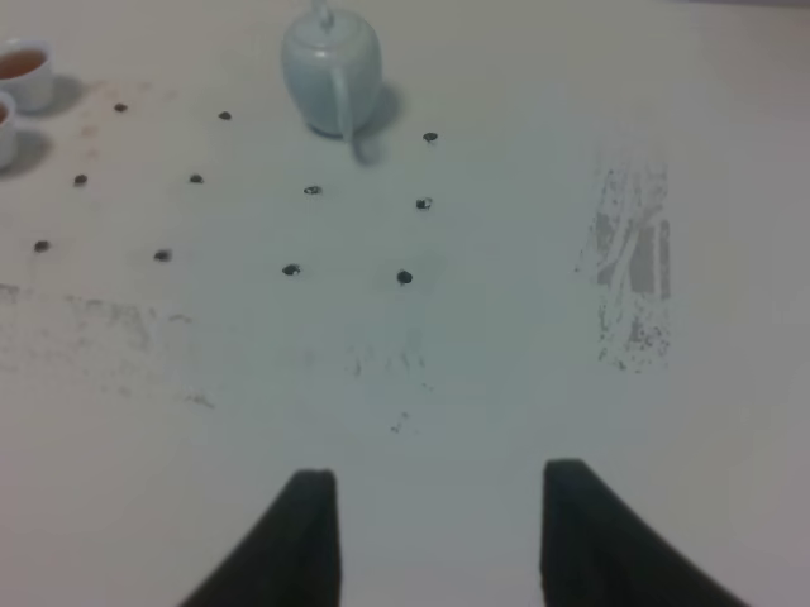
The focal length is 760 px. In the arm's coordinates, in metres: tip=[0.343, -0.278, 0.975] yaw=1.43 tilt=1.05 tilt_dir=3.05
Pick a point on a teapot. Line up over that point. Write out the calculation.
Teapot: at (332, 70)
Going straight down, the gripper lands: below the picture
Error right in the picture ~ -0.065 m
Error up in the picture ~ 0.385 m
Picture right, in the arm's axes = (cos(yaw), sin(yaw)) = (cos(1.43), sin(1.43)) = (0.140, 0.990)
Picture up, in the arm's axes = (-sin(yaw), cos(yaw)) = (-0.990, 0.140)
Move = error right * picture right + error up * picture up = -0.065 * (0.140, 0.990) + 0.385 * (-0.990, 0.140) = (-0.390, -0.010) m
Goal = tip + move = (0.343, -0.278) + (-0.390, -0.010) = (-0.047, -0.288) m
Distance to move = sqrt((-0.390)**2 + (-0.010)**2) = 0.390 m
Lined up before the move (within 0.02 m)? 0.390 >= 0.02, so no
